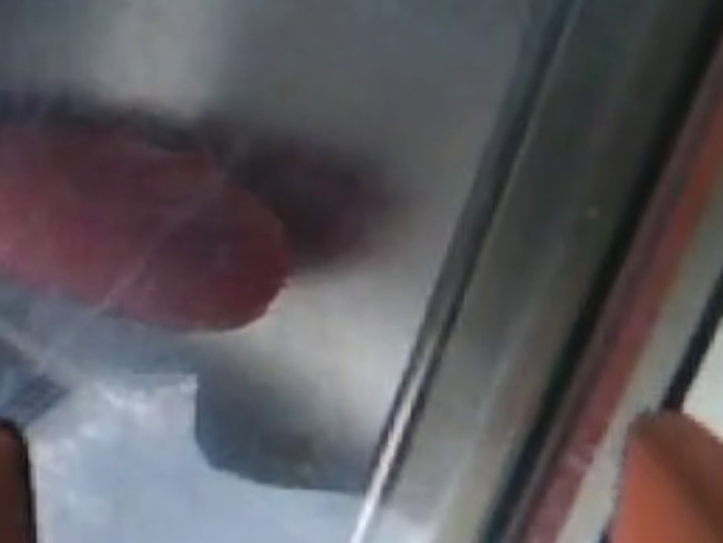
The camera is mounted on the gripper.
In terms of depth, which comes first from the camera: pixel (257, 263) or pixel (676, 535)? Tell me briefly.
Should be pixel (676, 535).

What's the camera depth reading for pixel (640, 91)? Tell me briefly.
18.4 cm, roughly.

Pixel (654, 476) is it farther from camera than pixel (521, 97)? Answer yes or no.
no

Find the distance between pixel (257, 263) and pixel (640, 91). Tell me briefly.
6.8 cm

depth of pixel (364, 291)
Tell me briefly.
21.4 cm.

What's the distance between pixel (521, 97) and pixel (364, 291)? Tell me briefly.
About 4.1 cm apart.

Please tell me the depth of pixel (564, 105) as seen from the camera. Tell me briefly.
It's about 19.0 cm away.

